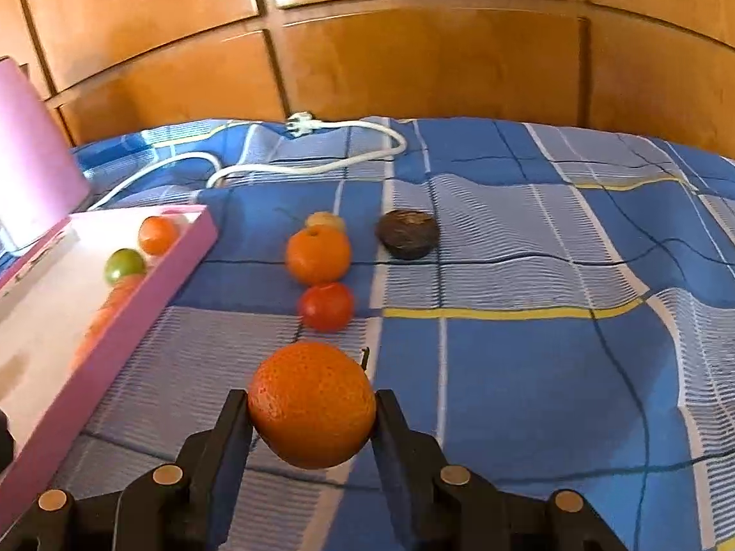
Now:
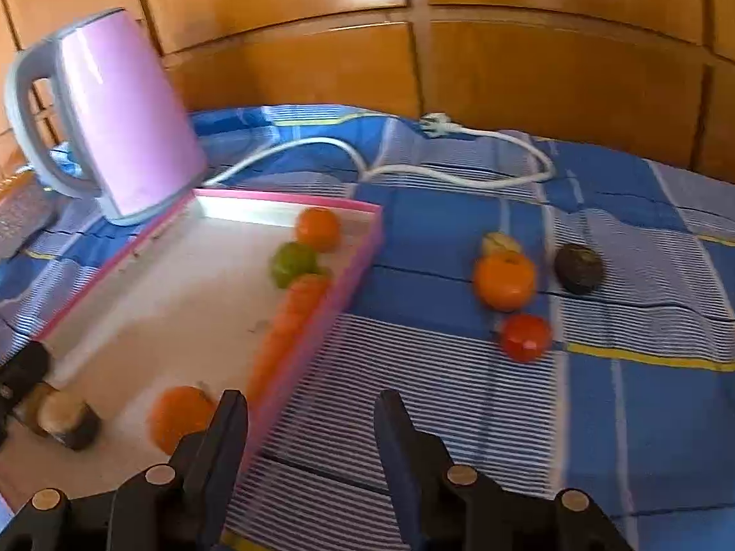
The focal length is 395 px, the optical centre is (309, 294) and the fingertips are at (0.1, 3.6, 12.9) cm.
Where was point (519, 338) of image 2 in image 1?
[313, 308]
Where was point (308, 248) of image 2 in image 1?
[140, 252]
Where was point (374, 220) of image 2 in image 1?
[199, 218]
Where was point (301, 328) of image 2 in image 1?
[110, 319]
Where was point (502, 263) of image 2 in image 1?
[305, 237]
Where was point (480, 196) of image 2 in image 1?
[318, 181]
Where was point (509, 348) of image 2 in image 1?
[308, 318]
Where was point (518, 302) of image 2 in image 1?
[322, 273]
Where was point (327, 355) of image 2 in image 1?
[145, 344]
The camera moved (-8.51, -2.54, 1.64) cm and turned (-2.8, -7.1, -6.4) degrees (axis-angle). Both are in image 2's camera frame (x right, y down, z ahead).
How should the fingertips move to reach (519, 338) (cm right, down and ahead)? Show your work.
In image 1: (313, 308)
Lens distortion: too large to triangulate
Estimated depth ≈ 19.1 cm
Right of the camera ≈ 11.3 cm
Down from the camera ≈ 2.4 cm
From the fingertips = (right, down, depth) − fingertips = (11.3, 2.4, 19.1) − (0.1, 3.6, 12.9) = (11.2, -1.2, 6.2) cm
Would closing now pinch that exact spot? no
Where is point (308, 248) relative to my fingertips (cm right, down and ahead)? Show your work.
In image 1: (140, 252)
Lens distortion: too large to triangulate
Estimated depth ≈ 25.9 cm
Right of the camera = (x − centre x) × depth / focal length = (308 − 309) × 25.9 / 395 = -0.1 cm
Down from the camera = (y − centre y) × depth / focal length = (248 − 294) × 25.9 / 395 = -3.0 cm
From the fingertips = (right, down, depth) − fingertips = (-0.1, -3.0, 25.9) − (0.1, 3.6, 12.9) = (-0.2, -6.6, 13.0) cm
Would closing now pinch that exact spot? no
